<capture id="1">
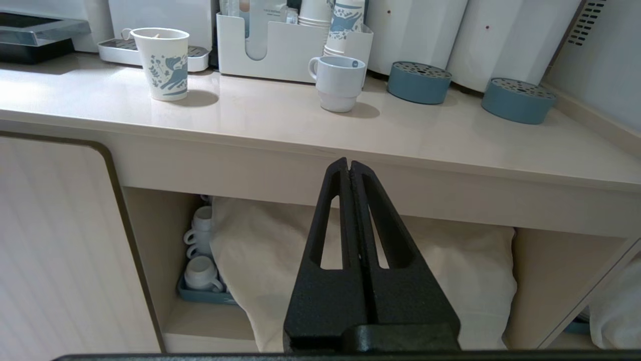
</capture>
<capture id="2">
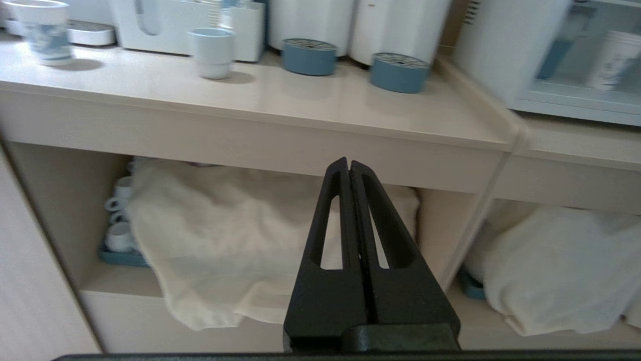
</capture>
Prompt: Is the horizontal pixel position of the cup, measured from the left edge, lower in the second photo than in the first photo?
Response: yes

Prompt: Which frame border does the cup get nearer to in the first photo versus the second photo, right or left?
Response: right

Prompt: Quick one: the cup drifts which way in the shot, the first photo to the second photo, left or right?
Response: left

